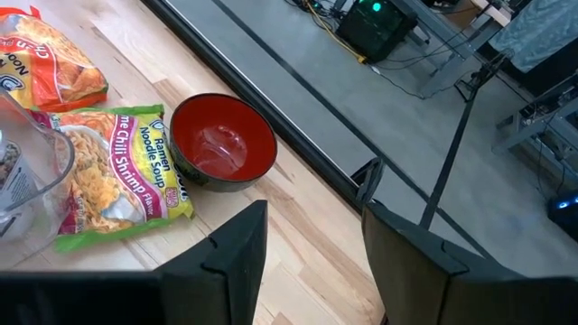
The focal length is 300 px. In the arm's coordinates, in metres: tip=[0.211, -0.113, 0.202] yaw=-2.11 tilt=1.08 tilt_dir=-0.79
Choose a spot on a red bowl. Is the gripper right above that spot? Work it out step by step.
Red bowl: at (223, 142)
Going straight down, the gripper lands at: (196, 318)
Gap right in the picture ≈ -0.013 m, after correcting for the viewing angle (in raw pixels, the point is right of the landing spot)
Gap up in the picture ≈ 0.174 m
Picture right, in the arm's axes = (cos(yaw), sin(yaw)) = (cos(-2.11), sin(-2.11)) = (-0.513, -0.858)
Picture up, in the arm's axes = (-sin(yaw), cos(yaw)) = (0.858, -0.513)
Move = gap right × picture right + gap up × picture up = -0.013 × (-0.513, -0.858) + 0.174 × (0.858, -0.513) = (0.156, -0.078) m
Goal = tip + move = (0.211, -0.113) + (0.156, -0.078) = (0.367, -0.191) m
Length of the move = √(0.156² + (-0.078)²) = 0.174 m
Lined up (within 0.02 m)? 0.174 ≥ 0.02, so no
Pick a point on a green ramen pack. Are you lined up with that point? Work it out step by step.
Green ramen pack: at (118, 171)
Going straight down, the gripper lands at: (196, 318)
Gap right in the picture ≈ -0.101 m
Gap up in the picture ≈ 0.106 m
Picture right, in the arm's axes = (cos(yaw), sin(yaw)) = (cos(-2.11), sin(-2.11)) = (-0.513, -0.858)
Picture up, in the arm's axes = (-sin(yaw), cos(yaw)) = (0.858, -0.513)
Move = gap right × picture right + gap up × picture up = -0.101 × (-0.513, -0.858) + 0.106 × (0.858, -0.513) = (0.143, 0.032) m
Goal = tip + move = (0.211, -0.113) + (0.143, 0.032) = (0.354, -0.081) m
Length of the move = √(0.143² + 0.032²) = 0.147 m
Lined up (within 0.02 m)? 0.147 ≥ 0.02, so no
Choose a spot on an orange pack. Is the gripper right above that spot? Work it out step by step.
Orange pack: at (50, 63)
Going straight down, the gripper lands at: (196, 318)
Gap right in the picture ≈ -0.198 m
Gap up in the picture ≈ 0.207 m
Picture right, in the arm's axes = (cos(yaw), sin(yaw)) = (cos(-2.11), sin(-2.11)) = (-0.513, -0.858)
Picture up, in the arm's axes = (-sin(yaw), cos(yaw)) = (0.858, -0.513)
Move = gap right × picture right + gap up × picture up = -0.198 × (-0.513, -0.858) + 0.207 × (0.858, -0.513) = (0.279, 0.064) m
Goal = tip + move = (0.211, -0.113) + (0.279, 0.064) = (0.490, -0.049) m
Length of the move = √(0.279² + 0.064²) = 0.286 m
Lined up (within 0.02 m)? 0.286 ≥ 0.02, so no
